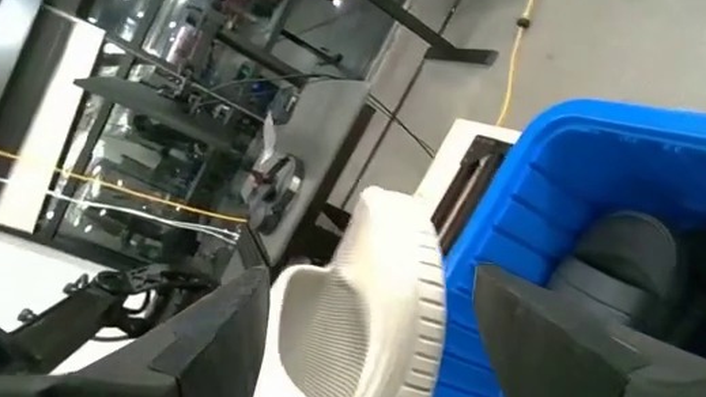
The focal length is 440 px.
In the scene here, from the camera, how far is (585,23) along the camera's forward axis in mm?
1989

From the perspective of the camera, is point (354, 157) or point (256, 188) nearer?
point (256, 188)

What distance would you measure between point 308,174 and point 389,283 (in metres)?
0.91

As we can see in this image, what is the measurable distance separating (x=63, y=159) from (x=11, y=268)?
84.3cm

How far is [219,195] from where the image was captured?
3.48 meters

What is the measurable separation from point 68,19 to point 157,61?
0.62 m

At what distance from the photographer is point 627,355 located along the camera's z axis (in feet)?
0.21

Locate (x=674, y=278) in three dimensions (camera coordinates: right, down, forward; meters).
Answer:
(0.242, 0.060, 0.340)

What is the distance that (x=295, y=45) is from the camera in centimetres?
368.5

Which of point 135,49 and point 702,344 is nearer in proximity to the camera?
point 702,344

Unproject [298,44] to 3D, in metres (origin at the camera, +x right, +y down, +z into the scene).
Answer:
(-0.457, -1.285, 3.690)

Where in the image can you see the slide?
(359,318)

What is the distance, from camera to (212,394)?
0.07 m

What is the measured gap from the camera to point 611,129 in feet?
1.12

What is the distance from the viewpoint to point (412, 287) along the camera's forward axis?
0.15 m

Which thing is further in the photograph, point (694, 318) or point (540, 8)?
point (540, 8)

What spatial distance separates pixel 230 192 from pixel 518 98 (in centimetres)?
226.7

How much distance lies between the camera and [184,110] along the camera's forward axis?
1013 millimetres
